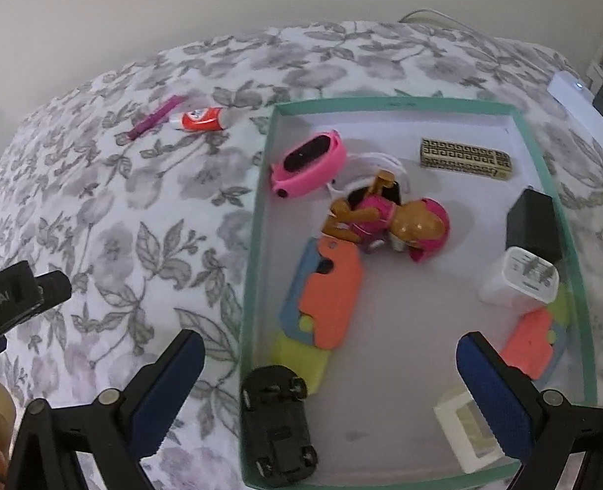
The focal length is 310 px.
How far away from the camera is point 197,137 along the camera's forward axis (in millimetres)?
298

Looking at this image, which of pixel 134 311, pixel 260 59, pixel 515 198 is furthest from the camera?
pixel 260 59

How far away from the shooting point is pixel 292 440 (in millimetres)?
144

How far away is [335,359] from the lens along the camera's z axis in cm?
18.4

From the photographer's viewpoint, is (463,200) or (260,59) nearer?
(463,200)

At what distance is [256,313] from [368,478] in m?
0.13

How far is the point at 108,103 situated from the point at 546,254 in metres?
0.59

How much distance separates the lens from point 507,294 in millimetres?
151

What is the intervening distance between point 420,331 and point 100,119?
1.677ft

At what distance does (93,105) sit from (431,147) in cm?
54.0

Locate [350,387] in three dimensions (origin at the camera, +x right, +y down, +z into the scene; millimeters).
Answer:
(30, 90, 175)

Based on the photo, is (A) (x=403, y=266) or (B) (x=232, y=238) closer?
(A) (x=403, y=266)

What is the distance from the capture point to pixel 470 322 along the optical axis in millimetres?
176

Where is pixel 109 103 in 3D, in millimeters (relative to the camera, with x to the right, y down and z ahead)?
(-324, -231, 392)

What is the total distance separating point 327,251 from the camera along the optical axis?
0.19m

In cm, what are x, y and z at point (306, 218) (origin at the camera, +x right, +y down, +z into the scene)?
(0.4, -2.0, 22.9)

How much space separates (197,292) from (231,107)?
8.09 inches

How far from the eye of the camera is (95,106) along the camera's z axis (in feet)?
1.33

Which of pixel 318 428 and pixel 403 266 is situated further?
pixel 403 266

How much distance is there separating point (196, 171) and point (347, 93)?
17.1 centimetres

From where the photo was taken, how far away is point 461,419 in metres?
0.13

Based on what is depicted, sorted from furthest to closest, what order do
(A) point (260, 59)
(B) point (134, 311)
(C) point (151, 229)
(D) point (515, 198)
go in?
(A) point (260, 59) > (C) point (151, 229) > (B) point (134, 311) > (D) point (515, 198)

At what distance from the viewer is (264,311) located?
20.2cm
